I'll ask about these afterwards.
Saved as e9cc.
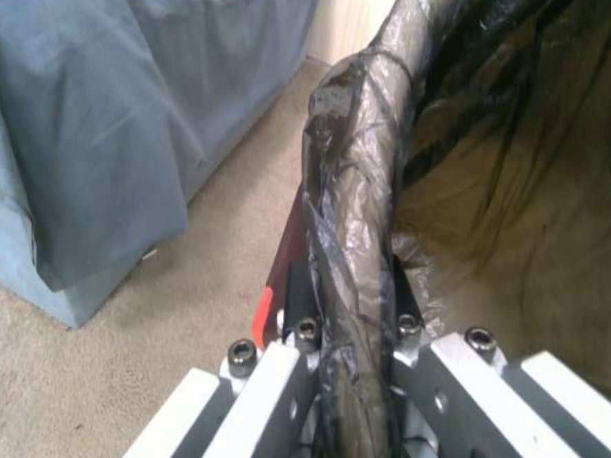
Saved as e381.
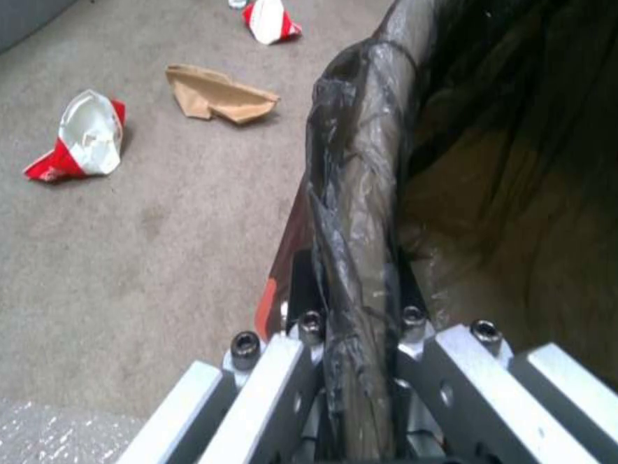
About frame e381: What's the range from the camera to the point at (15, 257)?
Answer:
approx. 414 millimeters
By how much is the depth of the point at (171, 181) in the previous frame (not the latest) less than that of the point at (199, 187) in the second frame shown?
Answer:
239 millimeters
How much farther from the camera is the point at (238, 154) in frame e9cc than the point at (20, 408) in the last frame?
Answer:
349 millimeters
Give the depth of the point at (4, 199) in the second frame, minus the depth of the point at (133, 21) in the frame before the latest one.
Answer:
212 millimeters
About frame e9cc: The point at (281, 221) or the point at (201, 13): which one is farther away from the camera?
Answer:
the point at (281, 221)
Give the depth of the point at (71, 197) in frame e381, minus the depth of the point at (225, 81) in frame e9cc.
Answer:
88 millimeters
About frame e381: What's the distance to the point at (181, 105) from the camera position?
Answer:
approx. 647 millimeters
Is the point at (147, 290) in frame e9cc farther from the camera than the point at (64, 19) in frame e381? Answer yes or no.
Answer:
no
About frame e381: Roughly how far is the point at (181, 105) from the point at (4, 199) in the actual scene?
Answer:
approx. 289 millimeters
